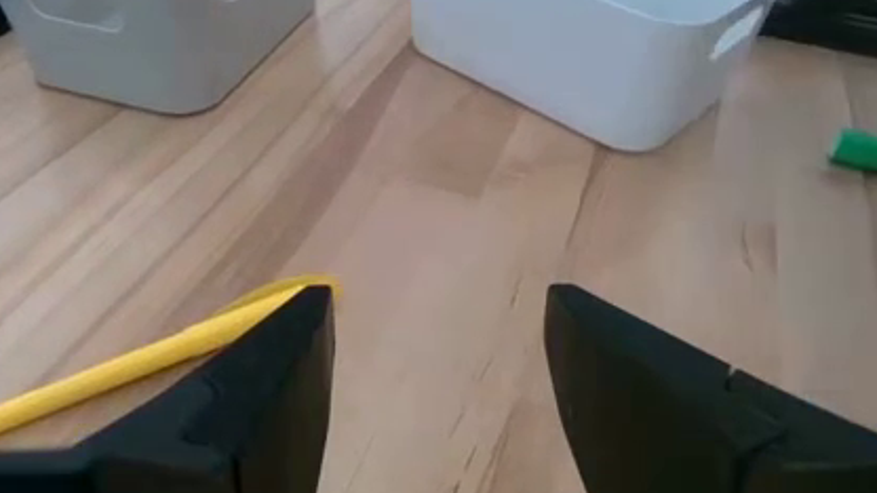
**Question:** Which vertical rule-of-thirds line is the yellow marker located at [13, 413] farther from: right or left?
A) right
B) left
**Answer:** A

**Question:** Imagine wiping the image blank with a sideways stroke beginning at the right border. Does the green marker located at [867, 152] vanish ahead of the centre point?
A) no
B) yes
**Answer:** B

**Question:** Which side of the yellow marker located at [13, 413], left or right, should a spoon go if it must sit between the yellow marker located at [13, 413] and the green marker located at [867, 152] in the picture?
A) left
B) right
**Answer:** B

